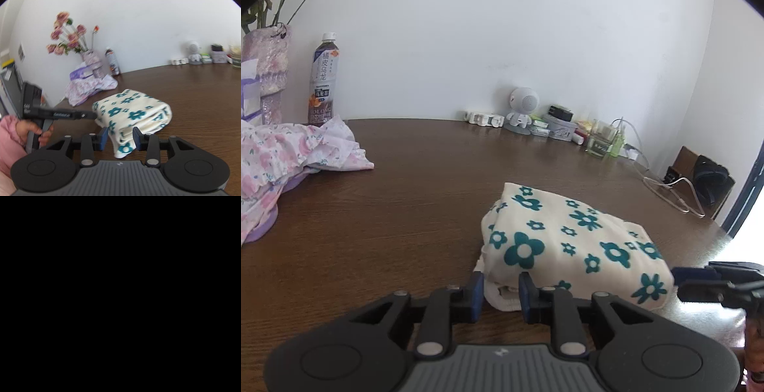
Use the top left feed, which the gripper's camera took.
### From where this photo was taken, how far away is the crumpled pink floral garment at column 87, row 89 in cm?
53

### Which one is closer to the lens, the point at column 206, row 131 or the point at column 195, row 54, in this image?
point at column 206, row 131

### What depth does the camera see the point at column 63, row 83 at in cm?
123

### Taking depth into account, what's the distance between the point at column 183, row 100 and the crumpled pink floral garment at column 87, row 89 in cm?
43

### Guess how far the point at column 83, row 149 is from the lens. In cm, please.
7

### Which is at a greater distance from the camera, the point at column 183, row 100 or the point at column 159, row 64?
point at column 159, row 64

